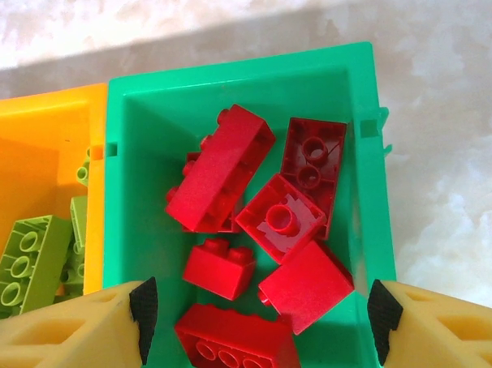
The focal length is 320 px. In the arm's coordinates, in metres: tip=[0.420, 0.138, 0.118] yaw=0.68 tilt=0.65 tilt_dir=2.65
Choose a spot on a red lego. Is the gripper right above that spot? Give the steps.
Red lego: pixel (311, 283)
Spot straight below the gripper: (301, 266)
Offset right in the image ~ 0.006 m
Offset up in the image ~ -0.009 m
Image right, in the arm's axes = (cos(yaw), sin(yaw)) = (cos(0.68), sin(0.68)) = (0.778, 0.629)
Image up, in the arm's axes = (-sin(yaw), cos(yaw)) = (-0.629, 0.778)
Move = offset right * image right + offset up * image up = 0.006 * (0.778, 0.629) + (-0.009) * (-0.629, 0.778) = (0.010, -0.003) m
New position = tip + move = (0.420, 0.138) + (0.010, -0.003) = (0.430, 0.135) m
Distance to move = sqrt(0.010**2 + (-0.003)**2) = 0.010 m
Lined up (within 0.02 m)? 0.010 < 0.02, so yes
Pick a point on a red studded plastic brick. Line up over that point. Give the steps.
Red studded plastic brick: pixel (219, 339)
Spot straight below the gripper: (301, 266)
Offset right in the image ~ -0.040 m
Offset up in the image ~ -0.037 m
Image right, in the arm's axes = (cos(yaw), sin(yaw)) = (cos(0.68), sin(0.68)) = (0.778, 0.629)
Image up, in the arm's axes = (-sin(yaw), cos(yaw)) = (-0.629, 0.778)
Move = offset right * image right + offset up * image up = -0.040 * (0.778, 0.629) + (-0.037) * (-0.629, 0.778) = (-0.008, -0.054) m
New position = tip + move = (0.420, 0.138) + (-0.008, -0.054) = (0.412, 0.084) m
Distance to move = sqrt((-0.008)**2 + (-0.054)**2) = 0.055 m
Lined up already (within 0.02 m)? 0.055 >= 0.02, so no
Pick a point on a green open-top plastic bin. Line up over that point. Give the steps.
Green open-top plastic bin: pixel (161, 114)
Spot straight below the gripper: (301, 266)
Offset right in the image ~ -0.067 m
Offset up in the image ~ 0.078 m
Image right, in the arm's axes = (cos(yaw), sin(yaw)) = (cos(0.68), sin(0.68)) = (0.778, 0.629)
Image up, in the arm's axes = (-sin(yaw), cos(yaw)) = (-0.629, 0.778)
Move = offset right * image right + offset up * image up = -0.067 * (0.778, 0.629) + 0.078 * (-0.629, 0.778) = (-0.101, 0.019) m
New position = tip + move = (0.420, 0.138) + (-0.101, 0.019) = (0.319, 0.157) m
Distance to move = sqrt((-0.101)**2 + 0.019**2) = 0.103 m
Lined up already (within 0.02 m)? 0.103 >= 0.02, so no
